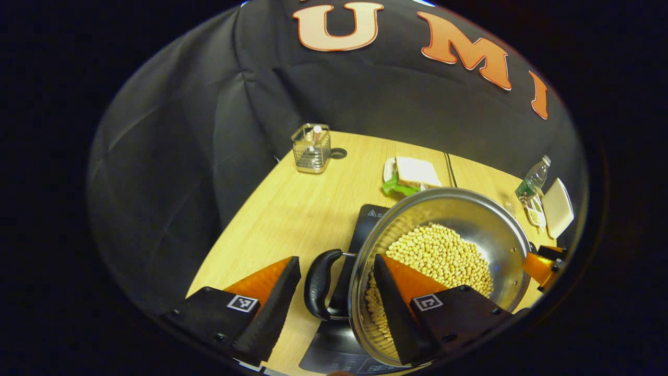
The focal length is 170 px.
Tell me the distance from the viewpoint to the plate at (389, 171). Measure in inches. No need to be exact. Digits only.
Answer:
15
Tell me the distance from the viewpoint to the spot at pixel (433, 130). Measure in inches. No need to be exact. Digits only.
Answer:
18
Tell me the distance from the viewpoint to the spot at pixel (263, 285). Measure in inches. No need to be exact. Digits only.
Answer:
4
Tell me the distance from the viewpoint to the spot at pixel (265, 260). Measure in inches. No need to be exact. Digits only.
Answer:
10
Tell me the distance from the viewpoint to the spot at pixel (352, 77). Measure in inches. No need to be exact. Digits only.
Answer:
15
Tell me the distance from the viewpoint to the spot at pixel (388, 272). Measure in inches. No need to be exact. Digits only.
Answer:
4
